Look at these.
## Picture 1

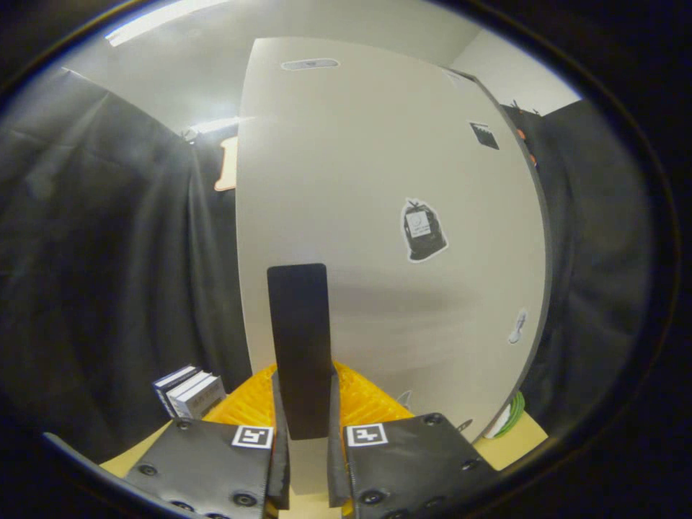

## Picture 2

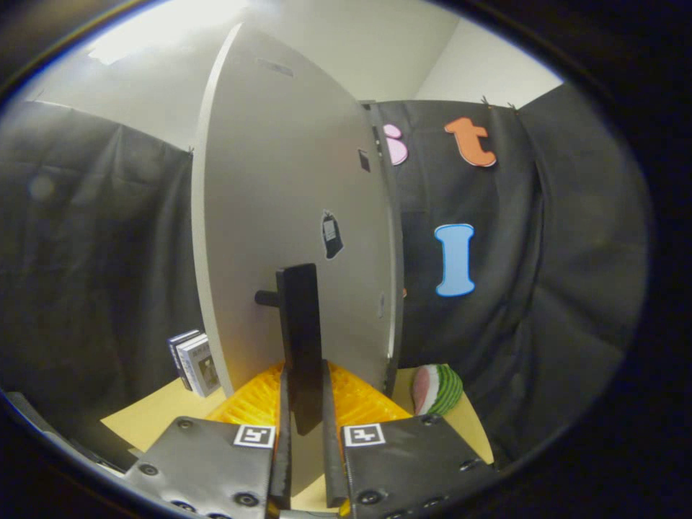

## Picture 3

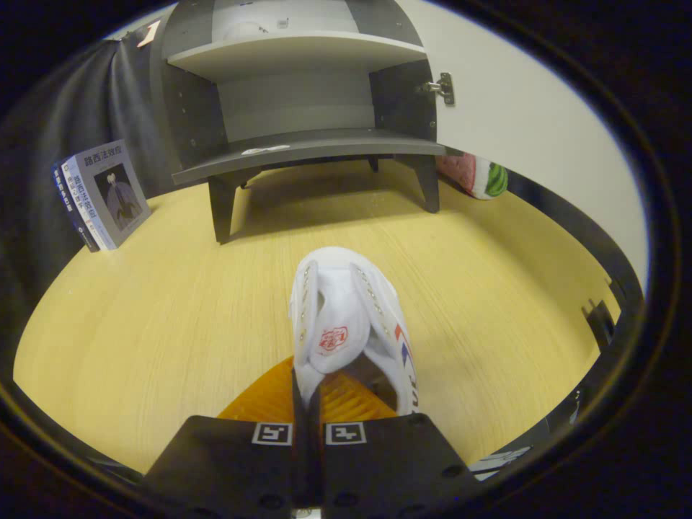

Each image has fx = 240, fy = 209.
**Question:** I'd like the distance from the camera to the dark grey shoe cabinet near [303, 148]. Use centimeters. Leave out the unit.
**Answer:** 24.0

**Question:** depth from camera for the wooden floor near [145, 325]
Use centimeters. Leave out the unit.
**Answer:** 18.0

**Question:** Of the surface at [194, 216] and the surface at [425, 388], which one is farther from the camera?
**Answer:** surface at [194, 216]

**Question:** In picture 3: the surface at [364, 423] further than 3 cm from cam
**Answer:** Yes.

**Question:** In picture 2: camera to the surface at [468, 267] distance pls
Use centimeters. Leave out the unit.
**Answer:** 23.2

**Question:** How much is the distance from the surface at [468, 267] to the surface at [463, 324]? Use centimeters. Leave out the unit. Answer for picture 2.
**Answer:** 7.3

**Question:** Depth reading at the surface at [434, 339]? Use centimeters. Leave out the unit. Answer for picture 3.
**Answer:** 18.0

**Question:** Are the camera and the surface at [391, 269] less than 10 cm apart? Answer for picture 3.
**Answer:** No.

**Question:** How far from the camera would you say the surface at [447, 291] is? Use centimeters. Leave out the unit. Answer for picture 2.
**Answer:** 23.9

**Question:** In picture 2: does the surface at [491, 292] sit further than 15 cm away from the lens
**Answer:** Yes.

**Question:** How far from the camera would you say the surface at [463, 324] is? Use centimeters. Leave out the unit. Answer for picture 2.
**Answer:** 23.7

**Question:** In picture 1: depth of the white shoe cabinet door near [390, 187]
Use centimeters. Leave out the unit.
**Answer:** 18.8

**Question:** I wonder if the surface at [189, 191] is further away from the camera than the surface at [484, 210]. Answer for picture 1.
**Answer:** Yes.

